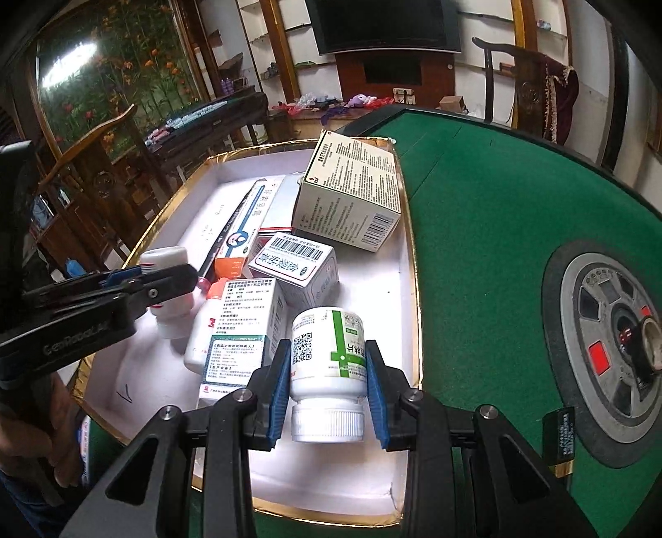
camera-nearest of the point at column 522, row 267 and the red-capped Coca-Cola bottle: no red-capped Coca-Cola bottle in view
green-labelled white bottle pixel: column 329, row 360
the point at column 391, row 151 z distance from camera: 22.6 centimeters
point-to-point distance the point at column 440, row 400–the point at column 257, row 326: 11.2 centimeters
